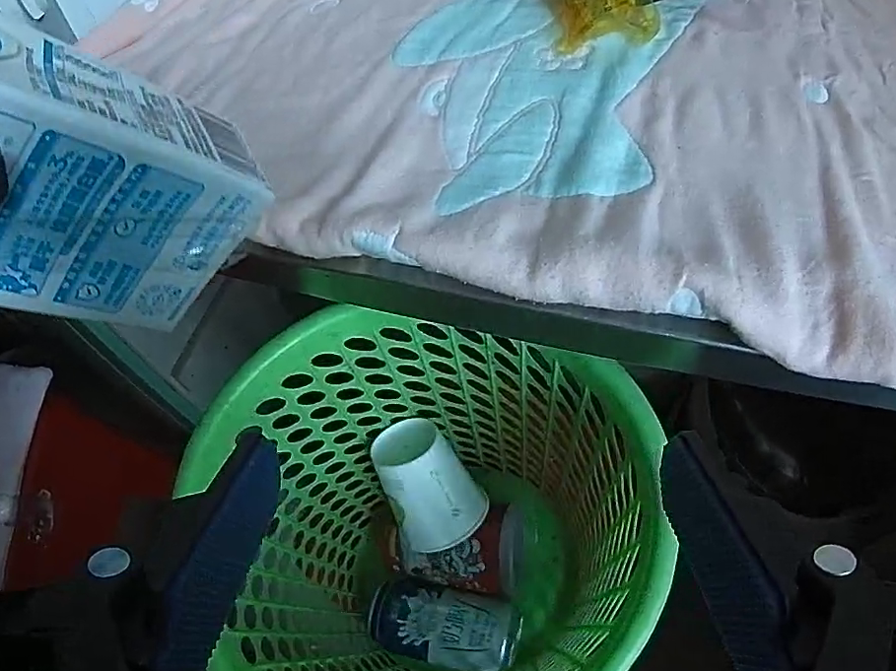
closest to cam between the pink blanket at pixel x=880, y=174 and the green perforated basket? the pink blanket
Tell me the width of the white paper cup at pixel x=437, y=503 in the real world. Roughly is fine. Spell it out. six centimetres
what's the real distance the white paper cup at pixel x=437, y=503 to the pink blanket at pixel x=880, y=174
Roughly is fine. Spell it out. thirty-six centimetres
